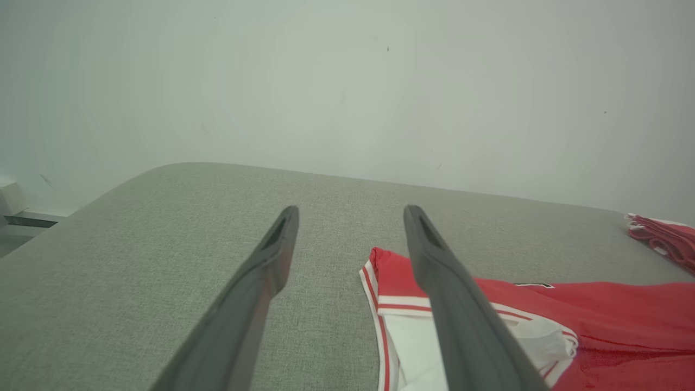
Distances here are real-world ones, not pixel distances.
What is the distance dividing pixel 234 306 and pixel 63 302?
26.6 cm

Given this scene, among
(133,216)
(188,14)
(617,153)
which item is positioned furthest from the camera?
(617,153)

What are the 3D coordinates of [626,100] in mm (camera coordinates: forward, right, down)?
(610, 694, -266)

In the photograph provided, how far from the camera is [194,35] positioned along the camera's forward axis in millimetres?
535

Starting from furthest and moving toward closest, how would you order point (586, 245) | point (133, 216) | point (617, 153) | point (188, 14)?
1. point (617, 153)
2. point (188, 14)
3. point (586, 245)
4. point (133, 216)

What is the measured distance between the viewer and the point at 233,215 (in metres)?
0.335

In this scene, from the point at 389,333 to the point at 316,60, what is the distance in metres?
0.559

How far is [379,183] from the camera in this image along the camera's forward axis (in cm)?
49.1

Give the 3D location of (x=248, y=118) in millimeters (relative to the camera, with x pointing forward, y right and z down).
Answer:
(615, -237, -210)

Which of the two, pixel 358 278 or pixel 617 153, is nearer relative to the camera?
pixel 358 278

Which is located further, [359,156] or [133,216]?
[359,156]

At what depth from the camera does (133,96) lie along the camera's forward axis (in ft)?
1.918

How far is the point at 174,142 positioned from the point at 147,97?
0.112 meters

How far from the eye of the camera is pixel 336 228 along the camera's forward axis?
33.4cm

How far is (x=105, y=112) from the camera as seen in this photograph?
0.596 m

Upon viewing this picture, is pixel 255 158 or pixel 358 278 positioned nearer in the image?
pixel 358 278

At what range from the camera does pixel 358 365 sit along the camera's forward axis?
0.656 feet

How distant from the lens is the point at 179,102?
0.595 m

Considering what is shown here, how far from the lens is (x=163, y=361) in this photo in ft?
0.598

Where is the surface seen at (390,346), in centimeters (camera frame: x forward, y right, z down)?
(21.4, 3.5, 11.6)

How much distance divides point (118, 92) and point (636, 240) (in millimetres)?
1102

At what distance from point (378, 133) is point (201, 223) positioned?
0.457 metres

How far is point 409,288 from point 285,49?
1.806ft
